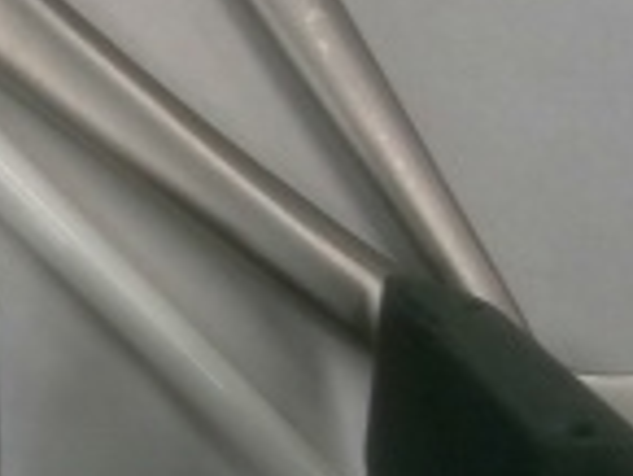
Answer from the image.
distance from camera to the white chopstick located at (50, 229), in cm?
About 11.9 centimetres from the camera.

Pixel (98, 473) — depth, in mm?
Close to 118 millimetres.

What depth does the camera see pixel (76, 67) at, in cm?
11.9 centimetres, roughly.

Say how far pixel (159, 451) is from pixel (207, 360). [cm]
About 1.3 centimetres apart.

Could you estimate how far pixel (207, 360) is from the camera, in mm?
Roughly 123 millimetres from the viewpoint.

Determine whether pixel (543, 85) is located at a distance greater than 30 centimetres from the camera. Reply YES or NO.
NO

